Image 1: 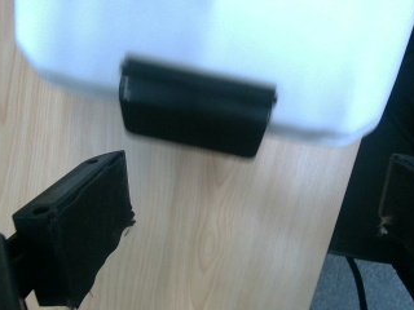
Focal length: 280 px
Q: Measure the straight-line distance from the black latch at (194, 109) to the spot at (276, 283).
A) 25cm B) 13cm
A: A
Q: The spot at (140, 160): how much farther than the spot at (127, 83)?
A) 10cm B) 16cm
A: B
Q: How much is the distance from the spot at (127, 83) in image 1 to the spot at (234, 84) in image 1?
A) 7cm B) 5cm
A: B
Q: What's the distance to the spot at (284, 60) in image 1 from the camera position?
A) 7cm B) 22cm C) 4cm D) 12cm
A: D
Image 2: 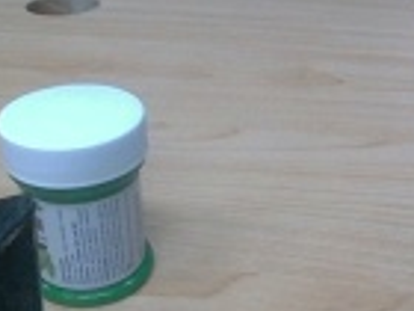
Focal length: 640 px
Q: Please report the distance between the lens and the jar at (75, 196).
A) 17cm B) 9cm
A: A
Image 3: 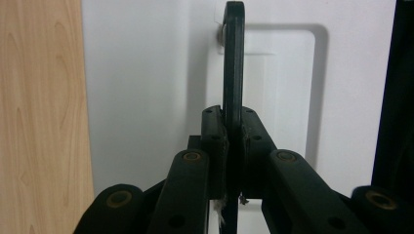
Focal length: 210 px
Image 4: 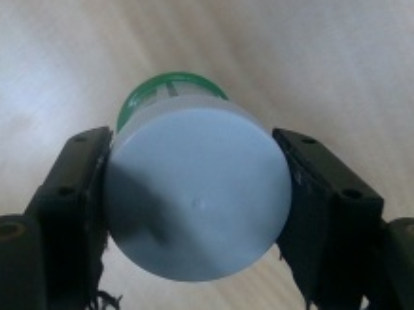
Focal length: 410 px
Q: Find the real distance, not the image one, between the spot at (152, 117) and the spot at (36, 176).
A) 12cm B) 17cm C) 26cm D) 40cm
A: A
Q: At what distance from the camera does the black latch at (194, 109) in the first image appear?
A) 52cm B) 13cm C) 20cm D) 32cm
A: B
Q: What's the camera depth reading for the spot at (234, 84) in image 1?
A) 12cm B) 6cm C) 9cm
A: A
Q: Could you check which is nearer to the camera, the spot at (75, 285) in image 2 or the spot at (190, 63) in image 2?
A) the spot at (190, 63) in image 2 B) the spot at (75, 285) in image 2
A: B
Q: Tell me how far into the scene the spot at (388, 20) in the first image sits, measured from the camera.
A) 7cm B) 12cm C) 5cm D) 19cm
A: B
